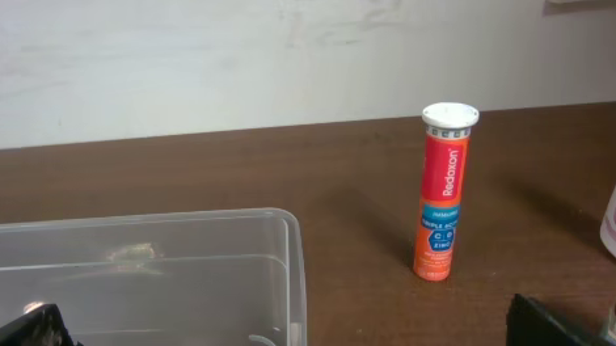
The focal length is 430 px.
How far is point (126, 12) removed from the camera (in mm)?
554

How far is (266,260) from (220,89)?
401mm

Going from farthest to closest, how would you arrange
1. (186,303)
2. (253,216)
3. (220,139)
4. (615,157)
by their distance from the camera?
(220,139), (615,157), (186,303), (253,216)

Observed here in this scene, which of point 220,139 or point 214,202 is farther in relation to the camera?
point 220,139

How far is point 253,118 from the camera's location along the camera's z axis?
639mm

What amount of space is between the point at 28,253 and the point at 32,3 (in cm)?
43.6

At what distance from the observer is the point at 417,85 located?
2.064 ft

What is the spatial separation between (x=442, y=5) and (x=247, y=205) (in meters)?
0.372

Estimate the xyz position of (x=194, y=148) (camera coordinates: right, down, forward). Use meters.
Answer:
(-0.160, -0.034, 0.586)

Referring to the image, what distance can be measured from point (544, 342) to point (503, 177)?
427 mm

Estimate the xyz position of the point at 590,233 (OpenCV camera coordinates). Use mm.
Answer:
(242, 52, 388)

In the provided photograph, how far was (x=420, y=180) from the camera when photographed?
47.9 centimetres

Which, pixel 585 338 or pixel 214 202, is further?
pixel 214 202

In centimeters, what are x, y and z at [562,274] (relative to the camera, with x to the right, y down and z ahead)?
(19.6, 7.9, 34.7)

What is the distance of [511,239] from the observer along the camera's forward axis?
0.386 metres

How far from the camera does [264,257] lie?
269mm

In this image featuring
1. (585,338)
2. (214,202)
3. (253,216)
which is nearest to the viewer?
(585,338)

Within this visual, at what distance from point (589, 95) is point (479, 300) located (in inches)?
18.67

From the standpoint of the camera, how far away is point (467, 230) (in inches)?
15.74

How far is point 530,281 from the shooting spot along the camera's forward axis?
0.343 m

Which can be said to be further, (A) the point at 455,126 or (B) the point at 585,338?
(A) the point at 455,126

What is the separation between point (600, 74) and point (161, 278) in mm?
658

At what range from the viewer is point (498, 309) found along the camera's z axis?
31.9cm
